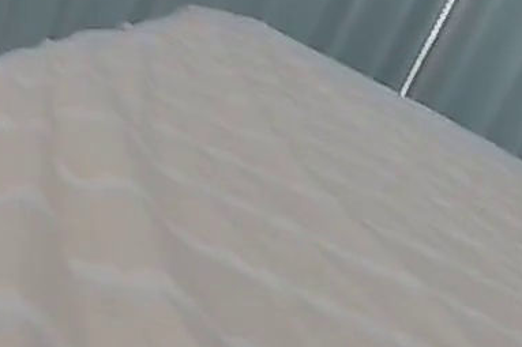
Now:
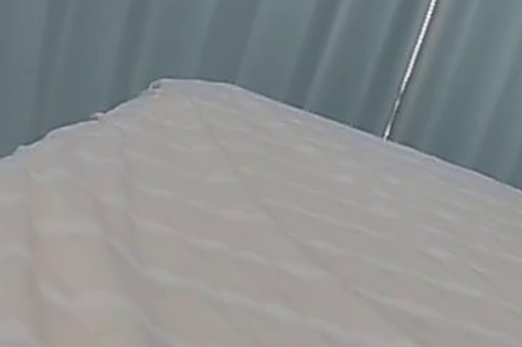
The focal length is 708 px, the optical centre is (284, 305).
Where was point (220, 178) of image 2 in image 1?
[238, 98]
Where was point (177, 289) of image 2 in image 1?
[188, 186]
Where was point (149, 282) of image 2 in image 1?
[161, 175]
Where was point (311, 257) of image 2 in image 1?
[320, 182]
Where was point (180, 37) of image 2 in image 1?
out of view
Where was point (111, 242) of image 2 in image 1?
[127, 135]
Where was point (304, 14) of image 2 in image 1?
out of view
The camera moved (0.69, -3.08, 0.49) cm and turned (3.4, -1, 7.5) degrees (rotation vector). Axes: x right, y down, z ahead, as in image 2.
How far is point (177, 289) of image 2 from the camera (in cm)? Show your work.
In image 1: (188, 186)
Lens distortion: small
Without the rotation = (188, 186) rotated by (-3.4, 1, -7.5) degrees = (189, 241)
Parallax in y = 241 - 289 = -48 px
Pixels from centre = 241 - 305 = -64 px
Depth = (focal length * move down - pixels from centre * move ahead) / parallax = (708 * (-3.08) - (-64) * 0.49) / (-48) = (-2180.64 - (-31.36)) / (-48) = -2149.28 / (-48) = 44.8 cm
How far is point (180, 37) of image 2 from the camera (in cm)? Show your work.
In image 1: out of view, so can't triangulate
Depth: about 142.9 cm
